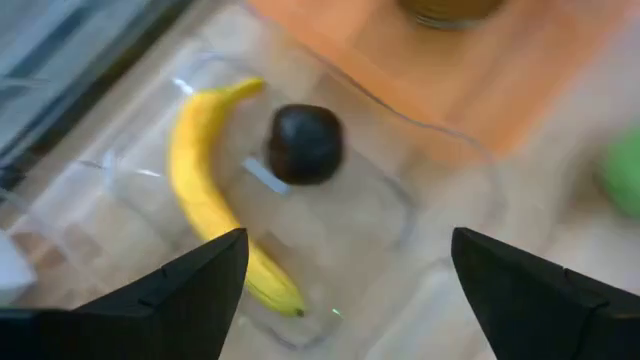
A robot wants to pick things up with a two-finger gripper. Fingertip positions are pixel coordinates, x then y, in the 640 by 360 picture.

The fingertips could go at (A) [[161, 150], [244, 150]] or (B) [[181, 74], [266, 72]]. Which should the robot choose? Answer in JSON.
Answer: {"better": "A", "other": "slips"}

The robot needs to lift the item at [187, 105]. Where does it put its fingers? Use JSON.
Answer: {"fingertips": [[167, 146], [242, 154]]}

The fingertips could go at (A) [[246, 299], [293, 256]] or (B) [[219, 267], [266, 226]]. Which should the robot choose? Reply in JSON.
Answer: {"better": "A", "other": "slips"}

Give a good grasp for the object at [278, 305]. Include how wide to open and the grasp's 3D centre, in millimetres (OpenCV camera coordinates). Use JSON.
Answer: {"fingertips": [[252, 307], [298, 262]], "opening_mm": 45, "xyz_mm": [-34, 73, 231]}

